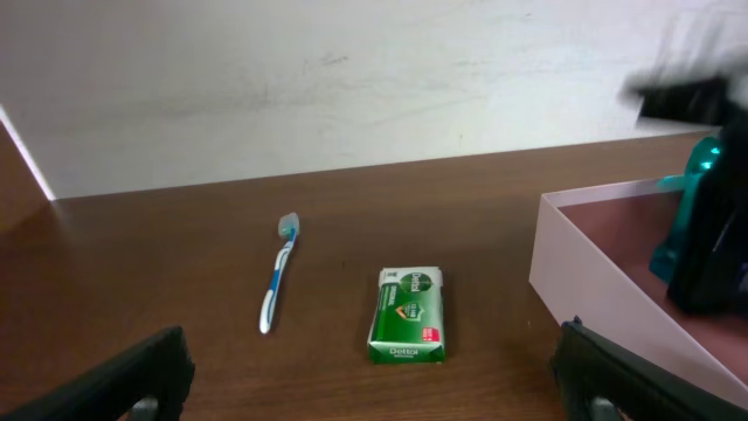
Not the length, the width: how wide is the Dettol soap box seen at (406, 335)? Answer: ~5.2 cm
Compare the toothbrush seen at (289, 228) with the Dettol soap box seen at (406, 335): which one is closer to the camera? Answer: the Dettol soap box
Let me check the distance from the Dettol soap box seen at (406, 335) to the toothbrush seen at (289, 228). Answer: ~23.1 cm
